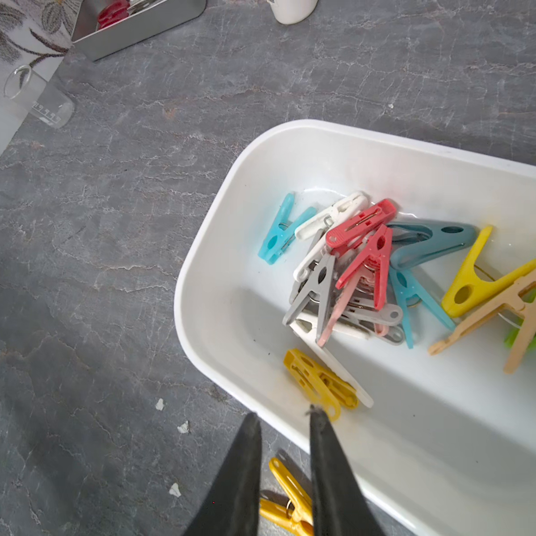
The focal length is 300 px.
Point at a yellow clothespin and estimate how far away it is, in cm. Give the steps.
Location: (319, 381)
Edge pixels: (307, 396), (329, 370)
Size in pixels = √((329 - 307)² + (396 - 370)²) = 34 px
True size ≈ 2.3 cm
Depth = focal length × true size / size in pixels = 300 × 2.3 / 34 = 20.3 cm
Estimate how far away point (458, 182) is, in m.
0.171
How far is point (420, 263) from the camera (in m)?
0.198
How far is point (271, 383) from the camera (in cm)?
19.3
